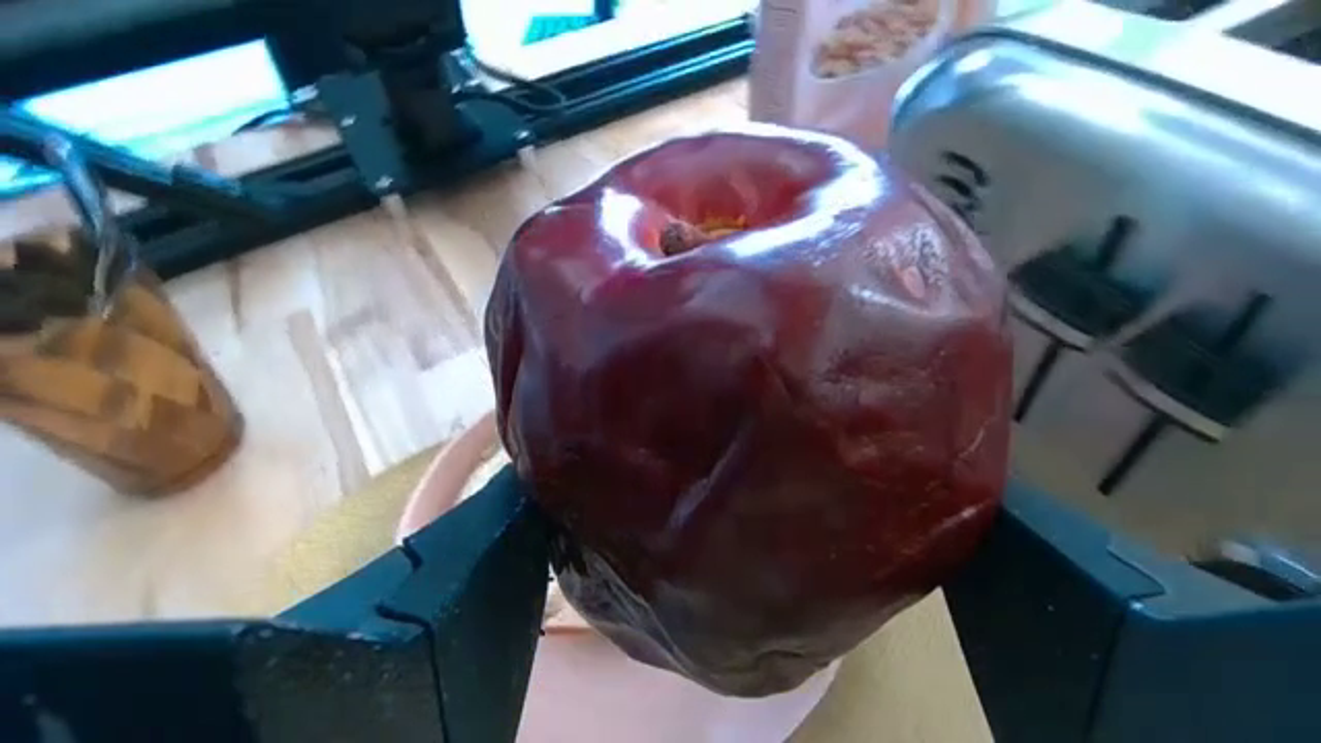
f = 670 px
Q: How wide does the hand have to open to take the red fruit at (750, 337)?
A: 5.9 centimeters
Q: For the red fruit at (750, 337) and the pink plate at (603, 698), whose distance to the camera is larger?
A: the pink plate
